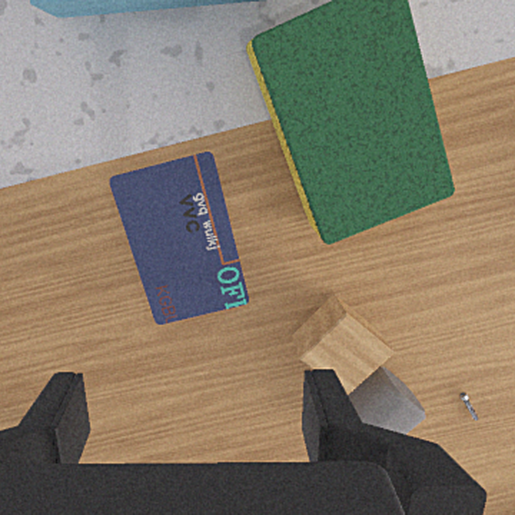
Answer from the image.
1. How far should the end effector advance along its axis to be level with the block at (341, 344)?
9.0 cm
2. how far ahead along the gripper direction is the bolt
11.5 cm
3. How far is the charger from me, looking through this camera?
25.0 cm
4. Which of the sponge at (354, 113) and the card is closer to the fingertips?
The card
5. need to line up on the charger, how much each way
Right by 9.7 cm, down by 6.5 cm
